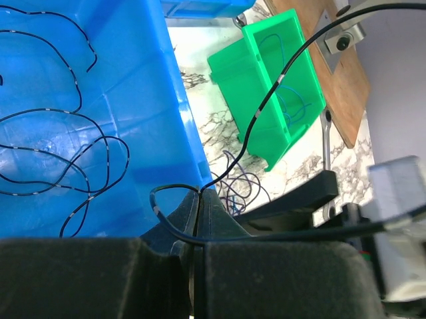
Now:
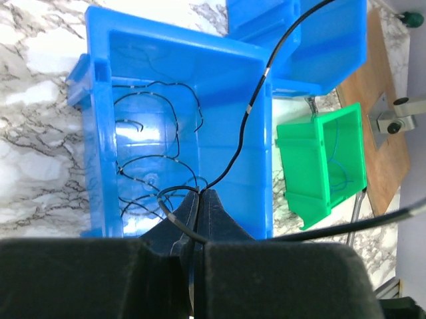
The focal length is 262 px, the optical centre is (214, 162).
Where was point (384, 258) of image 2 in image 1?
[366, 187]
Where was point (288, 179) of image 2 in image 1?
[236, 118]
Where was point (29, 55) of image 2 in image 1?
out of view
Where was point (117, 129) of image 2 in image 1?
out of view
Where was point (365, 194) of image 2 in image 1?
[331, 123]
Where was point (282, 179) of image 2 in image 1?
[231, 120]
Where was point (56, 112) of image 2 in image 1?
out of view
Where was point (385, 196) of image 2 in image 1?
[352, 122]
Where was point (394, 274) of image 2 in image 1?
hidden
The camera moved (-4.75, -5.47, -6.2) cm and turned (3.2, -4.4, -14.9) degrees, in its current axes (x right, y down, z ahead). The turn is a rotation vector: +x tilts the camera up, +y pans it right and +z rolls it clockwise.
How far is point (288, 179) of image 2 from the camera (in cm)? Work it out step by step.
Same point in image 1: (236, 118)
Lens distortion: small
With the camera's turn undone = (236, 118) rotated by (-3.2, 4.4, 14.9) degrees = (265, 142)
Shift in y = 142 - 179 = -37 px
Pixels from centre = 142 - 162 = -20 px
Depth = (focal length * move down - pixels from centre * move ahead) / shift = (262 * (-5.47) - (-20) * (-6.2)) / (-37) = (-1433.14 - 124) / (-37) = -1557.14 / (-37) = 42.1 cm
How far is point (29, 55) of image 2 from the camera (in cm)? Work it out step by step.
Same point in image 1: out of view, so can't triangulate
Depth by eye: about 21.9 cm
